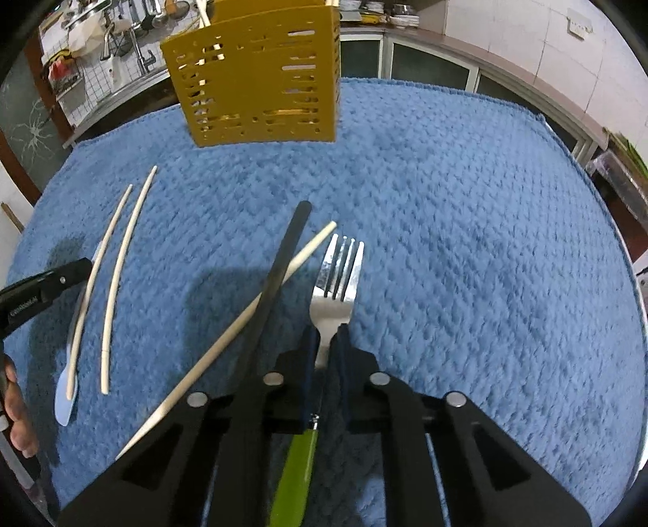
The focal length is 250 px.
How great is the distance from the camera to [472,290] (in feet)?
0.43

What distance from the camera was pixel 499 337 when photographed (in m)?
0.12

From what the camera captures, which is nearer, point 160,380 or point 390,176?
point 160,380

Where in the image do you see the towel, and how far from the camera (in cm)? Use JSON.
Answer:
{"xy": [465, 243], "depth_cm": 14.8}

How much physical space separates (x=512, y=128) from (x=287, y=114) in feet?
1.03

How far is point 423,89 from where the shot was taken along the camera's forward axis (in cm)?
28.4

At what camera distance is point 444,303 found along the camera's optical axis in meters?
0.13

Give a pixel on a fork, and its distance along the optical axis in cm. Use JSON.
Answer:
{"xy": [338, 276], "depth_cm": 13.8}

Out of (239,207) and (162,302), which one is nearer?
(162,302)

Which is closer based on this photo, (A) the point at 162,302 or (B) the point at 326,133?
(A) the point at 162,302

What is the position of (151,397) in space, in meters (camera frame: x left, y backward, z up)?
(0.102, -0.106, -0.077)

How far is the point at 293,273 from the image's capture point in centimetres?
14.1

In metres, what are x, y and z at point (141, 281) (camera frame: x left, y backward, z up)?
(0.131, -0.143, -0.011)

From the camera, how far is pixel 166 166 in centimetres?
20.8

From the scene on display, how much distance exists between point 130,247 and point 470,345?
25.1 cm

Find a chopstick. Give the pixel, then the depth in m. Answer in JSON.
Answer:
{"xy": [259, 307], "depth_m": 0.129}

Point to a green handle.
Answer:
(297, 474)

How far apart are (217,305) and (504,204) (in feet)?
0.75

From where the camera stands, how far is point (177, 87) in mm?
155

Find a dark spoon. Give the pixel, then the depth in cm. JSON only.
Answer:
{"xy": [280, 276], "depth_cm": 13.6}

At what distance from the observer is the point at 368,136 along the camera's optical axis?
20.9cm

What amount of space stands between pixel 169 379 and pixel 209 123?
0.22m
